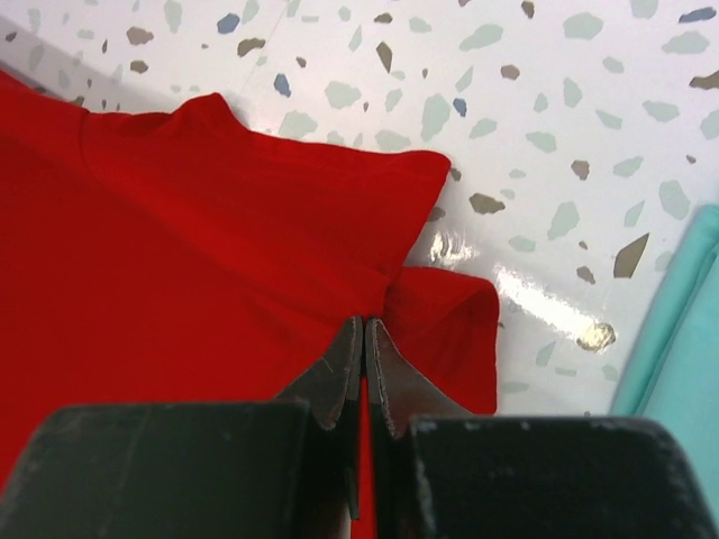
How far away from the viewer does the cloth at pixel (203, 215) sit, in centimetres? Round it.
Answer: 25 cm
